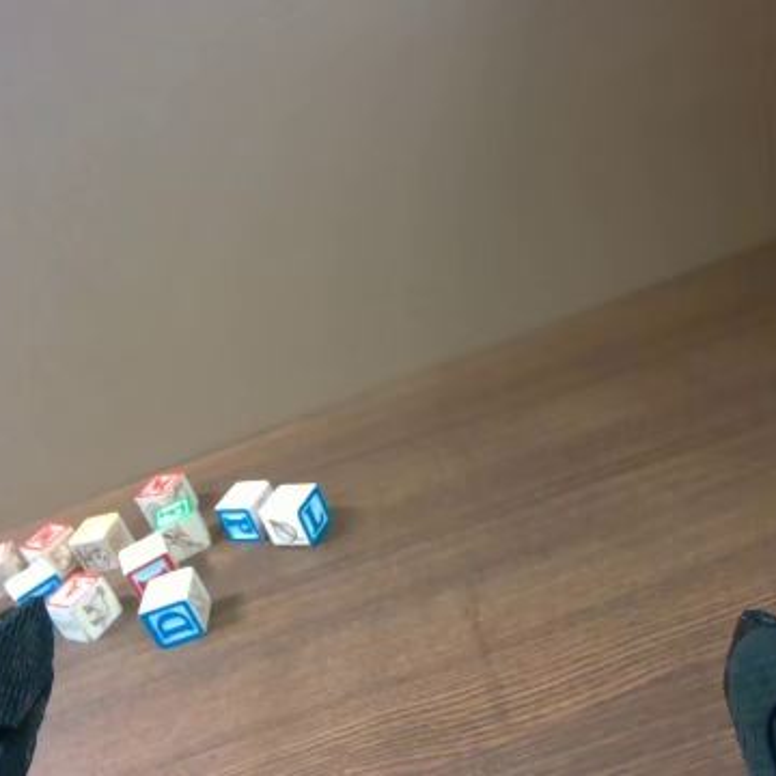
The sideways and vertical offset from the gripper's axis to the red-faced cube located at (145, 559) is 16.0 cm left and 21.7 cm down.
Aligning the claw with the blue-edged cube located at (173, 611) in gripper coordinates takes 12.6 cm left and 21.3 cm down.
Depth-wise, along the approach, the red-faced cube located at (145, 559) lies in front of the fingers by 29.0 cm.
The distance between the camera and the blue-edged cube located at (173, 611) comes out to 40.2 cm.
